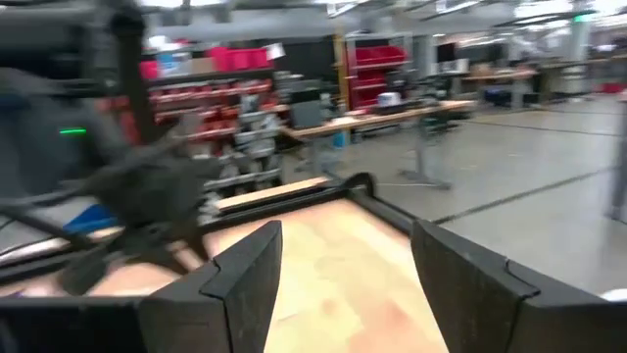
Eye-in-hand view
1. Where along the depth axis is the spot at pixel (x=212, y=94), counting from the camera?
Roughly 209.1 cm
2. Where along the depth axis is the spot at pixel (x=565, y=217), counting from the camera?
Roughly 219.3 cm
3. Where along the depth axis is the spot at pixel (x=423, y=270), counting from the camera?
Roughly 9.6 cm
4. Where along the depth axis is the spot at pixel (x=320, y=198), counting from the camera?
Roughly 71.8 cm
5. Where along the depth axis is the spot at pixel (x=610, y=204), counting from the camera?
Roughly 216.0 cm
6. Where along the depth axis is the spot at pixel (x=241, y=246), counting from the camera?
Roughly 8.1 cm
